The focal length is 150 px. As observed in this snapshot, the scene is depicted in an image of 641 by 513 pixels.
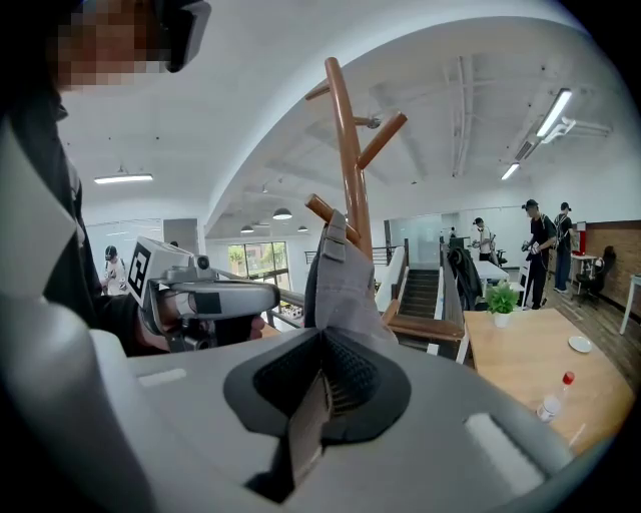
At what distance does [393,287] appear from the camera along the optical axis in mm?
3103

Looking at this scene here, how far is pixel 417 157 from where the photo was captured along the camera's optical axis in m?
2.494

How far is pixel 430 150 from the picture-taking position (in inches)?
87.16

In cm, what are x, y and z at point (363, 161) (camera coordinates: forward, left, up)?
(19.7, -6.1, 13.5)

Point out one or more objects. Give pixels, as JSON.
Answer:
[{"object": "wooden coat rack", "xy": [348, 151]}]

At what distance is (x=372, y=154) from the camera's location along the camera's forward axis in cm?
18.8

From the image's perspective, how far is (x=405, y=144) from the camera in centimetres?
220.1

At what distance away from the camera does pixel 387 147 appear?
7.648 feet

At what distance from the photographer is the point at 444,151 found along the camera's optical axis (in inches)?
83.40

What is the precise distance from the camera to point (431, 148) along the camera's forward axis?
84.90 inches
